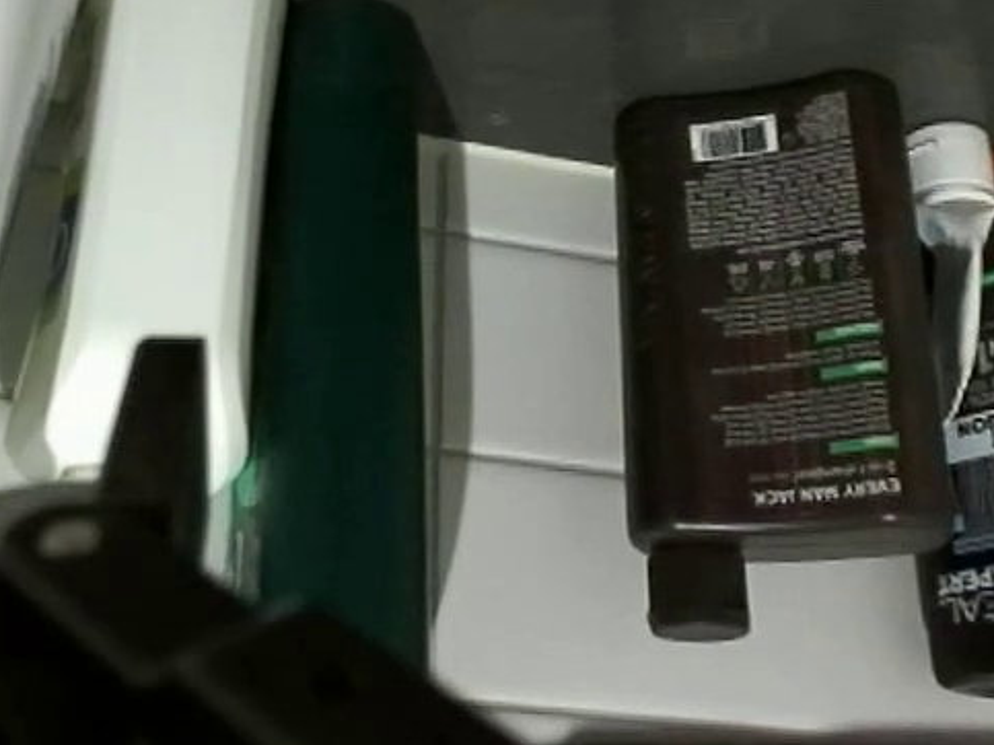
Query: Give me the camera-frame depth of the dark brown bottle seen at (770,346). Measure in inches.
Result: 16.5 in
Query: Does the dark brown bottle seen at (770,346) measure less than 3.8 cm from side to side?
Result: no
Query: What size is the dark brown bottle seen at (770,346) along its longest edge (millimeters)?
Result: 138 mm
